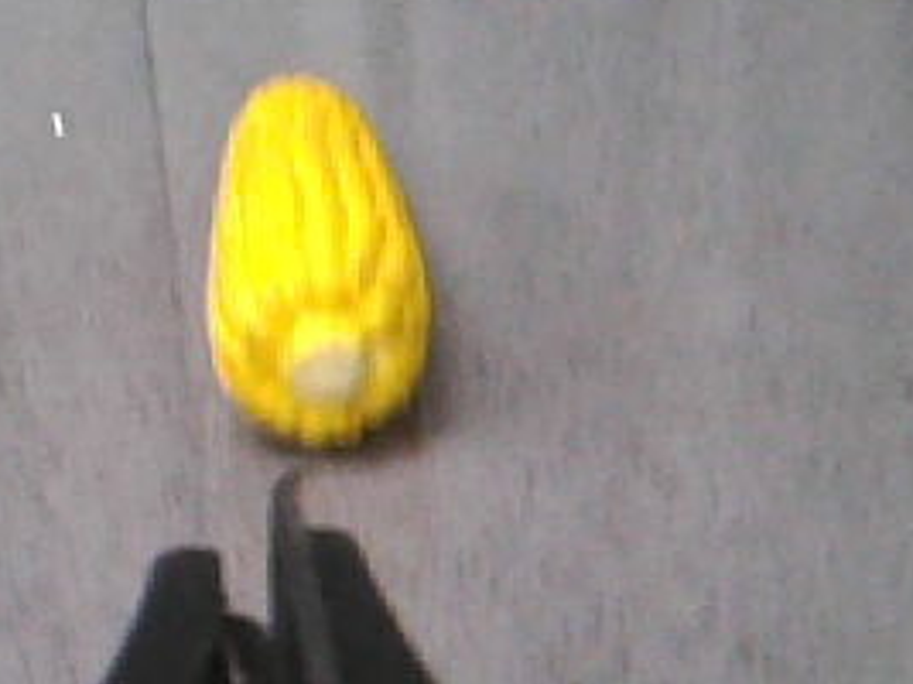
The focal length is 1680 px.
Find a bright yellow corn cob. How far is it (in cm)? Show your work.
Pixel: (319, 282)
Endpoints: (210, 261), (422, 261)
Apparent span = 422 - 210 = 212 px
Physical span ~ 5.1 cm
Distance from the camera = focal length * physical span / apparent span = 1680 * 5.1 / 212 = 40.4 cm
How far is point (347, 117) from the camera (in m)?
0.466
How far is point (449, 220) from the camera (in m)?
0.501
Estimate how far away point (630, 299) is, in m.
0.442
